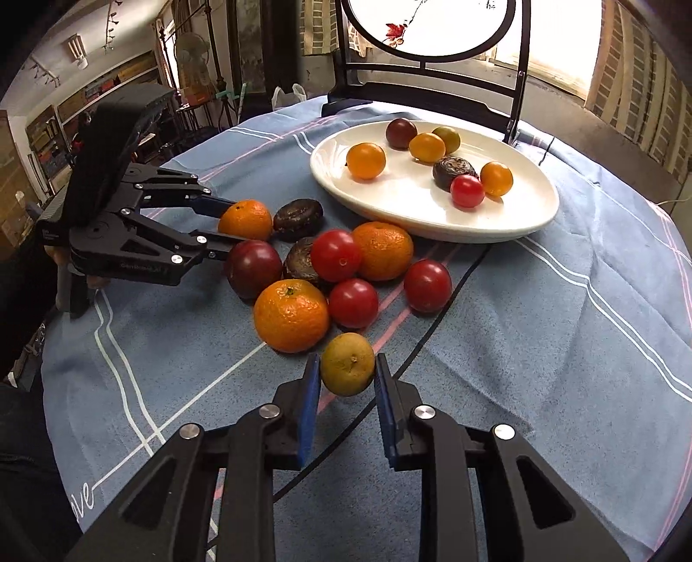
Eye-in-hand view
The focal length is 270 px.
How far is the small yellow-green fruit at pixel (347, 364) to the point at (330, 444)?
(a) 4.5 centimeters (b) 3.0 centimeters
a
What distance separates the point at (296, 270) from the camera?
(a) 11.1 centimeters (b) 16.6 centimeters
b
What's the straight distance from the point at (296, 270) over to the point at (523, 412)?
(a) 15.6 centimeters (b) 30.7 centimeters
a
At what distance from the camera does the point at (510, 321) appear?
(a) 7.5 centimeters (b) 15.0 centimeters (c) 29.9 centimeters
b
